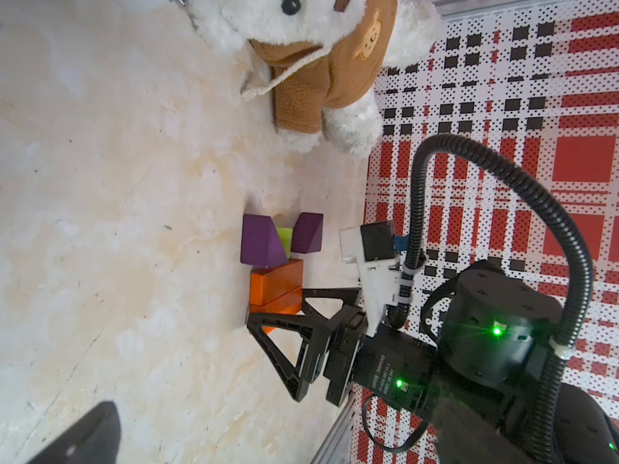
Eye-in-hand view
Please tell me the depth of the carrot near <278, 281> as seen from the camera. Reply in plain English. I'd estimate 32 centimetres.
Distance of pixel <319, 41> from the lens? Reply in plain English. I'd say 23 centimetres.
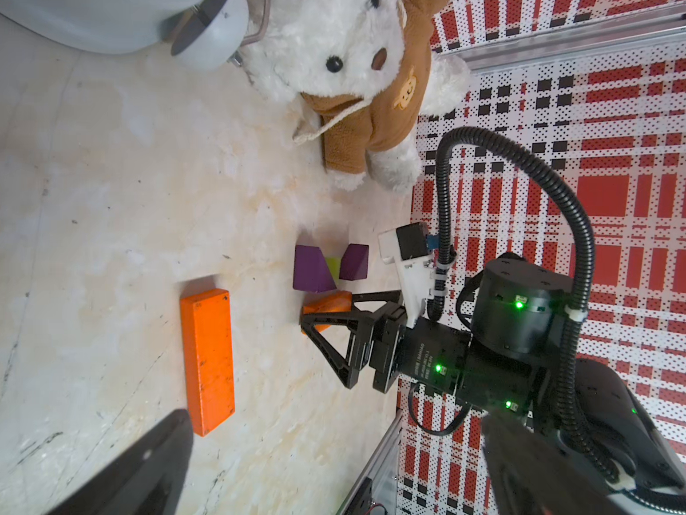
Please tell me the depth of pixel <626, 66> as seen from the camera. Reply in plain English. I'd estimate 52 centimetres.
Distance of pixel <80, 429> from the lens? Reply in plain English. I'd say 15 centimetres.
